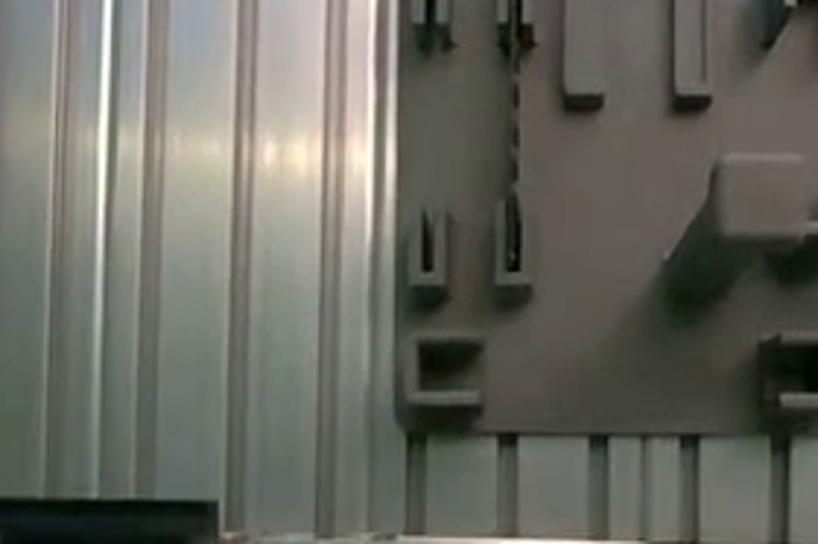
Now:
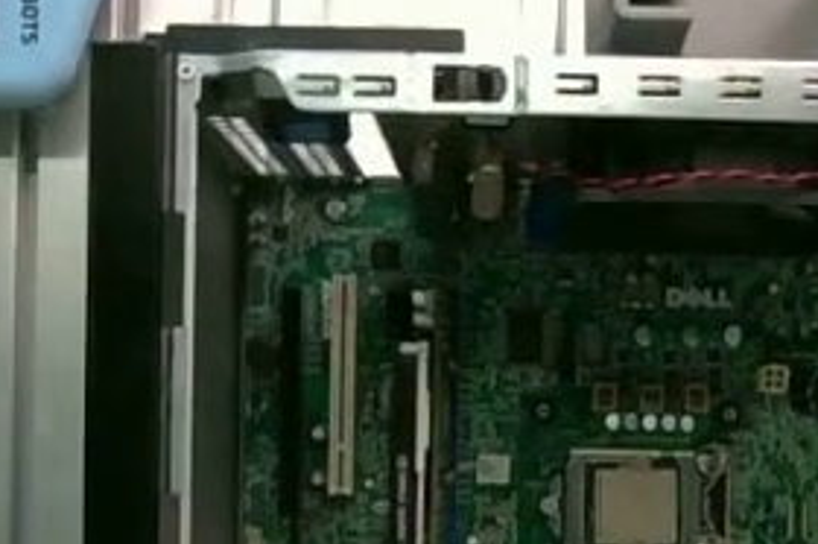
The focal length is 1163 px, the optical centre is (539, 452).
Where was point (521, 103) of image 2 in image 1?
out of view
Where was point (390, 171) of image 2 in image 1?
hidden
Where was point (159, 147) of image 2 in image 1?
out of view
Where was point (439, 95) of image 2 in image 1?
out of view
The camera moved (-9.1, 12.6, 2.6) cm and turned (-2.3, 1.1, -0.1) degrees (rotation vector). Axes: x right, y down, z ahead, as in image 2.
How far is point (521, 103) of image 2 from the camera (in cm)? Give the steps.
In image 1: out of view, so can't triangulate
Depth by eye: about 30.5 cm
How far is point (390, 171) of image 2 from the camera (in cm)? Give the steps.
In image 1: hidden, so can't triangulate
Depth by eye: about 45.1 cm
